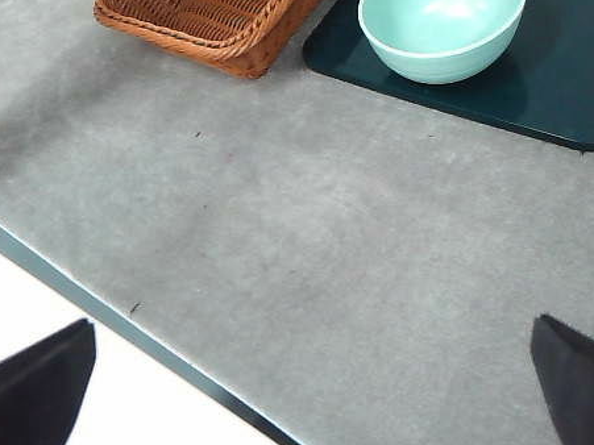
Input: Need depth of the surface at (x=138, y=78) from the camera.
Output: 0.569 meters
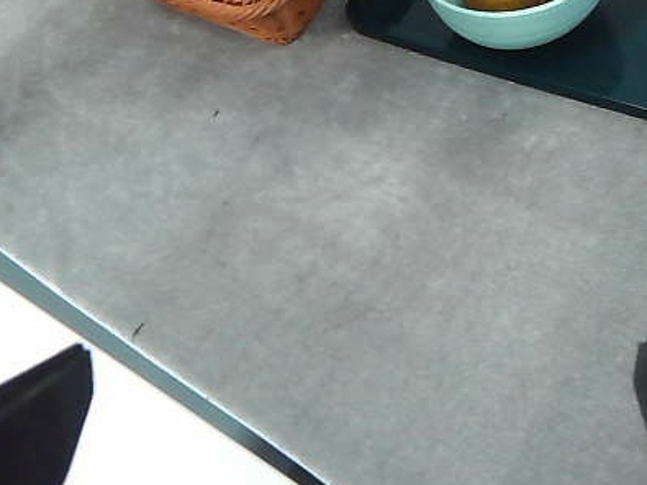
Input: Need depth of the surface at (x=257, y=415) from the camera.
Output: 0.391 meters
